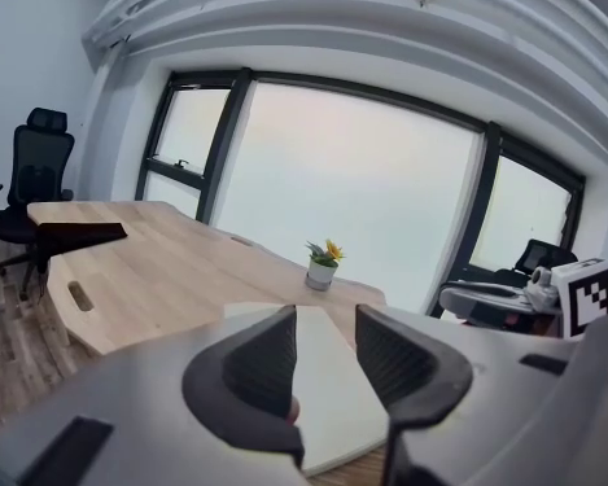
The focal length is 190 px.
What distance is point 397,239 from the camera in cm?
107.7

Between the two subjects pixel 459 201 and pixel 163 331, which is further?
pixel 459 201

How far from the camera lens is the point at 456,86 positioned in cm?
57.5

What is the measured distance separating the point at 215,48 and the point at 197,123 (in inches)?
25.29

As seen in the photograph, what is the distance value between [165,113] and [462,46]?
91.36 inches

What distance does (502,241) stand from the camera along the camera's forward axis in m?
0.862

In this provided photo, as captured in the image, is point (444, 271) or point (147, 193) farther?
point (147, 193)

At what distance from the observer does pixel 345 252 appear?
3.881 ft

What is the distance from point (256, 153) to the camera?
48.95 inches

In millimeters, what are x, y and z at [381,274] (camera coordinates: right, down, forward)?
(466, 199, 1142)

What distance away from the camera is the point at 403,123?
0.931 meters

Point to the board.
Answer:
(335, 397)

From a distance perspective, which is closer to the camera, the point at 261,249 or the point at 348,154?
the point at 261,249

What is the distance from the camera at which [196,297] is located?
478 millimetres

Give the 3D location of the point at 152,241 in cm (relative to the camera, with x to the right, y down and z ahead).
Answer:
(-56.4, 1.3, 65.1)

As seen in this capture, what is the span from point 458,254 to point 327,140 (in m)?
1.030

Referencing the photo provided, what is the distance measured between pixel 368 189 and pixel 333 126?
45.7cm

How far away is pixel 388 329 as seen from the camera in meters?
0.080
